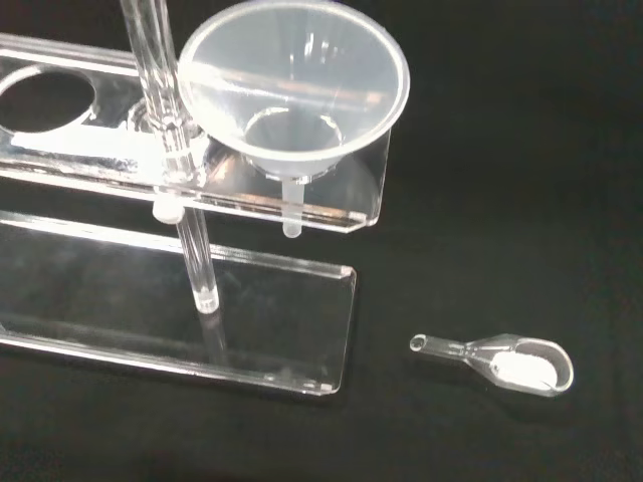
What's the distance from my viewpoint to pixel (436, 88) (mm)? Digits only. 562
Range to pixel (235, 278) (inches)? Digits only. 17.3
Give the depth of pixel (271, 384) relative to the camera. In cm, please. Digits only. 39.9
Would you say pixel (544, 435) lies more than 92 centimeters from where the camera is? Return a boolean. false
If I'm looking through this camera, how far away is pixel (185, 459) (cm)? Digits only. 37.1
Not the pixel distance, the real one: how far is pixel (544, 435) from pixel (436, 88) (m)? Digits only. 0.315
